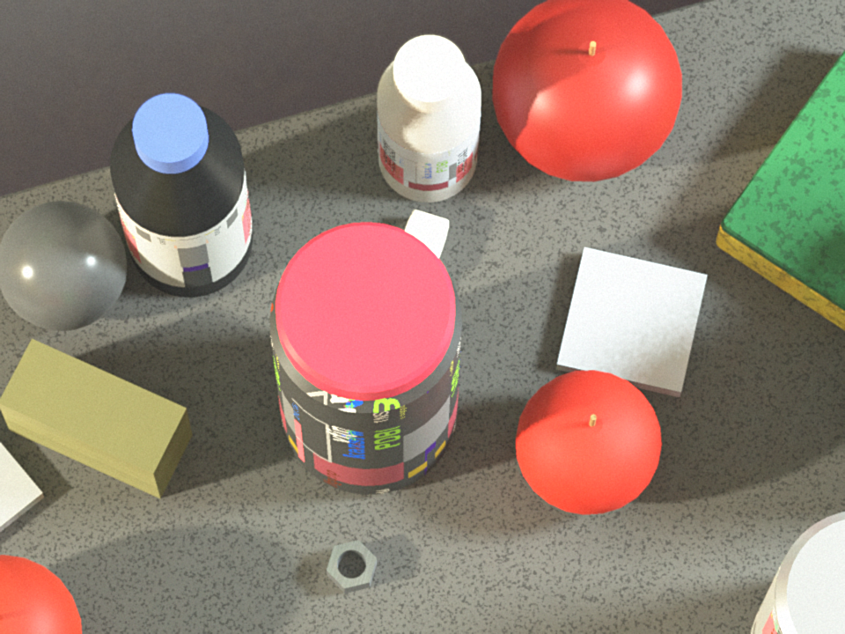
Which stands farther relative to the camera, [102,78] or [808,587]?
[102,78]

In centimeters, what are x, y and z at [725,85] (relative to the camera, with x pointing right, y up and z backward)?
(13.8, 10.5, -145.0)

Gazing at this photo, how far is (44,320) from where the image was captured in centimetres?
137.8

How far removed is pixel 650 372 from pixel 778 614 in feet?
0.55

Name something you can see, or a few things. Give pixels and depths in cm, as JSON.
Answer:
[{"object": "nut", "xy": [347, 551], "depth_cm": 137.4}, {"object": "block", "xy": [96, 418], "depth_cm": 135.6}]

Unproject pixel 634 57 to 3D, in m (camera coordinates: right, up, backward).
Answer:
(0.091, 0.112, -1.374)

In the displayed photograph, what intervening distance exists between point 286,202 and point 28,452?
0.527 feet

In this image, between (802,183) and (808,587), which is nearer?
(808,587)

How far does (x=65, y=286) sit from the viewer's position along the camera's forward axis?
136.5cm

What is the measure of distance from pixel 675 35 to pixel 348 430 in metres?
0.28

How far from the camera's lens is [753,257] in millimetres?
1408

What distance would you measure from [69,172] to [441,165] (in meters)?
0.76

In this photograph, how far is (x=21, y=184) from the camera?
2105 mm

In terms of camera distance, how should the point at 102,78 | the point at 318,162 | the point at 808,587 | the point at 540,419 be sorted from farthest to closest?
the point at 102,78 → the point at 318,162 → the point at 540,419 → the point at 808,587

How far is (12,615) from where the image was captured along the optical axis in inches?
51.56

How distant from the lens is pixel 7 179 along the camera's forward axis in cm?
209.0

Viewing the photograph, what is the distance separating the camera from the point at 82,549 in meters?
1.38

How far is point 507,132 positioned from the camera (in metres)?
1.40
